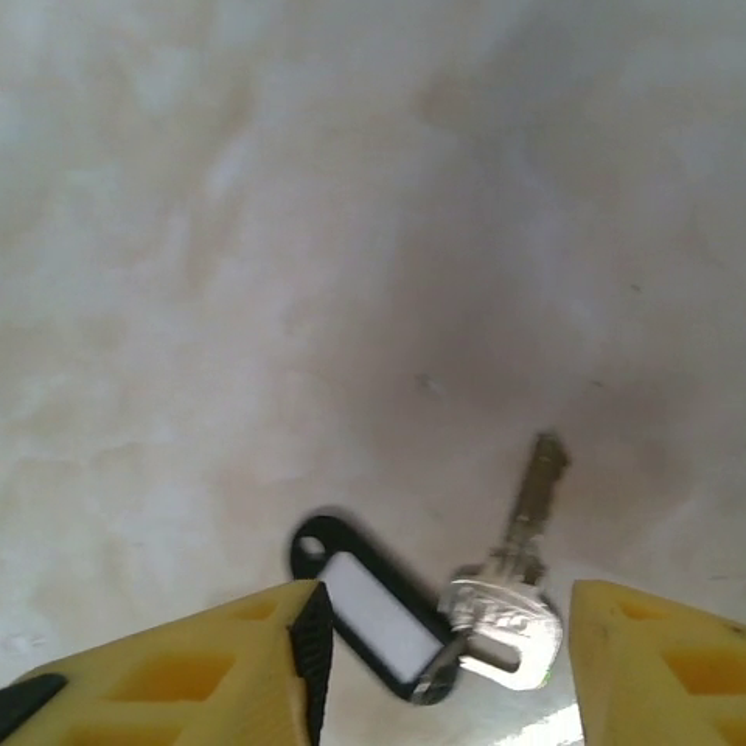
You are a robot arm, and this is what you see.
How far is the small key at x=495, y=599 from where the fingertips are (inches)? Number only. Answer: 1.4
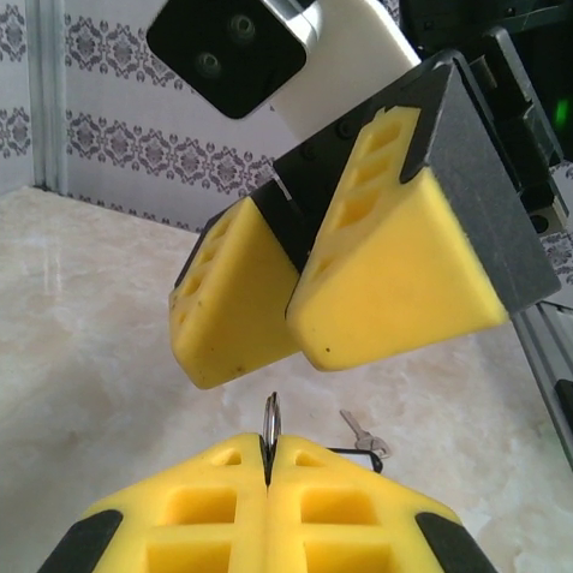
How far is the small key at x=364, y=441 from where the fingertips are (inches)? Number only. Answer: 11.3
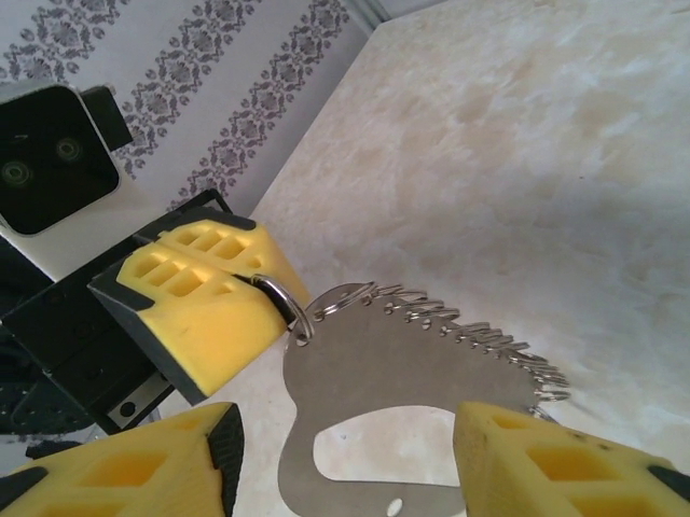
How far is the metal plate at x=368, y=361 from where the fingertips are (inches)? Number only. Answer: 1.5
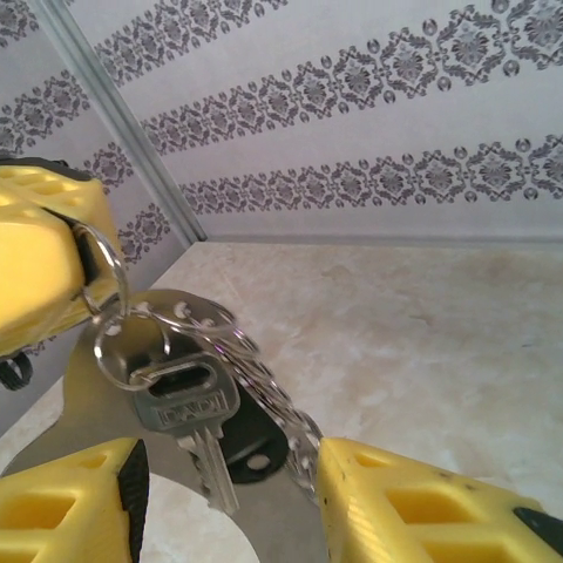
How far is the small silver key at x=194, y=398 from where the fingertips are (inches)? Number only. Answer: 1.0
